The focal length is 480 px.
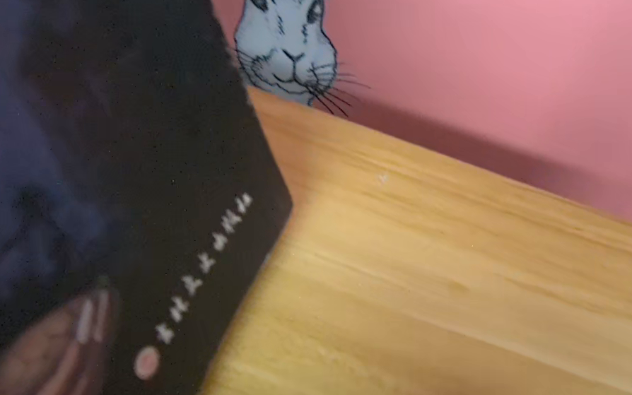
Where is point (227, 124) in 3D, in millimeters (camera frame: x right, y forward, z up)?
(-18, 106, 14)

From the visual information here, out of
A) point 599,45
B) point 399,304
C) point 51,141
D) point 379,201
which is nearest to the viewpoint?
point 51,141

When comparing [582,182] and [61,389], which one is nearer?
[61,389]

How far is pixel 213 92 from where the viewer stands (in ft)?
0.330

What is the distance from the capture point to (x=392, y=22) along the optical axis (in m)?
0.271

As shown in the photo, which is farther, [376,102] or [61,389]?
[376,102]

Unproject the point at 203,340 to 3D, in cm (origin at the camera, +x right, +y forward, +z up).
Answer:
(-2.3, 10.7, -2.9)

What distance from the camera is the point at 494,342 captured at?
0.118 meters

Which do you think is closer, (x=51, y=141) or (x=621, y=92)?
(x=51, y=141)

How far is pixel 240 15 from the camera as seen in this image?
0.984ft

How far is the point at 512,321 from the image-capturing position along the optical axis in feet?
0.399

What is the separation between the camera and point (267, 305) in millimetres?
122

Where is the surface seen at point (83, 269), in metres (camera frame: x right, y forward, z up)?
(-0.036, 0.081, -0.011)

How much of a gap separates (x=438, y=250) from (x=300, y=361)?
0.049 m

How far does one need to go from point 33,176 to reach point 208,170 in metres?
0.034

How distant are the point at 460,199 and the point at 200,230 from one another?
0.081 metres

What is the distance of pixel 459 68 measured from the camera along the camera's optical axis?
0.905 ft

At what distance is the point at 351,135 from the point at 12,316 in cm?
10.7

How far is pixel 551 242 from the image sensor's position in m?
0.137

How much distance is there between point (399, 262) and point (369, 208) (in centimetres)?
1.9

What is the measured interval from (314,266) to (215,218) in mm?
34

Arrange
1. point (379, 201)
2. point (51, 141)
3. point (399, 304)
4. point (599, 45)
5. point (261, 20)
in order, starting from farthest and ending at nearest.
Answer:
point (261, 20), point (599, 45), point (379, 201), point (399, 304), point (51, 141)

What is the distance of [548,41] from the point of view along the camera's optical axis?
0.811ft
